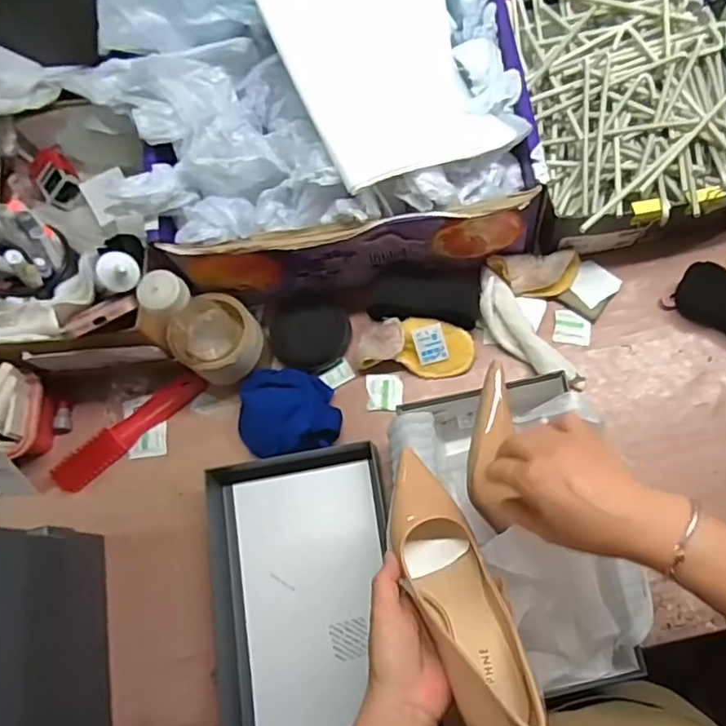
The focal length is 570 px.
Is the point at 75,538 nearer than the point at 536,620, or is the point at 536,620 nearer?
the point at 536,620

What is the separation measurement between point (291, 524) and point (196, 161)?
37.4cm

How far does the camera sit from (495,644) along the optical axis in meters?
0.395

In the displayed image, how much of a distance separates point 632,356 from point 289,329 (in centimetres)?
42.0

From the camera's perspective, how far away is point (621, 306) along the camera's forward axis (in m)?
0.665

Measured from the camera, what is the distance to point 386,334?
672 millimetres

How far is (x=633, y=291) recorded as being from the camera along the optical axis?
66.9 cm

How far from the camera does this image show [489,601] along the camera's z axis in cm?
43.2

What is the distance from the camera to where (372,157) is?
1.905ft

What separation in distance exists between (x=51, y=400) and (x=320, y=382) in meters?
0.310

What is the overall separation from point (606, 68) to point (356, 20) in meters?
0.272

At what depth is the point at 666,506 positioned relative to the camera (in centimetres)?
33.3

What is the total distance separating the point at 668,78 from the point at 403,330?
410 mm

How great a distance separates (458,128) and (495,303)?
0.189 metres

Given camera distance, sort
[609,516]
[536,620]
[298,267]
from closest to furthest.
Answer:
[609,516] → [536,620] → [298,267]

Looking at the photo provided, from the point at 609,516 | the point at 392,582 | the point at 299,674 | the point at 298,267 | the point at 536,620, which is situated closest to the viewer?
the point at 609,516

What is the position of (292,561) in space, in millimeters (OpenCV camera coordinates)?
(-72, 220, 630)

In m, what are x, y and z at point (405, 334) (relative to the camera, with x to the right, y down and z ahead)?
(0.055, -0.030, 0.662)

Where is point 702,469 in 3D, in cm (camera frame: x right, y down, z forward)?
(37.7, 11.7, 56.9)

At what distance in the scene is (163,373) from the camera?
2.403 feet

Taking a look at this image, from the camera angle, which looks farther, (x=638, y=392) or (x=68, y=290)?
(x=68, y=290)

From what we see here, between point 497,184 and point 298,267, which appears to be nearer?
point 497,184

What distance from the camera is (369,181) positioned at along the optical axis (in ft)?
1.896
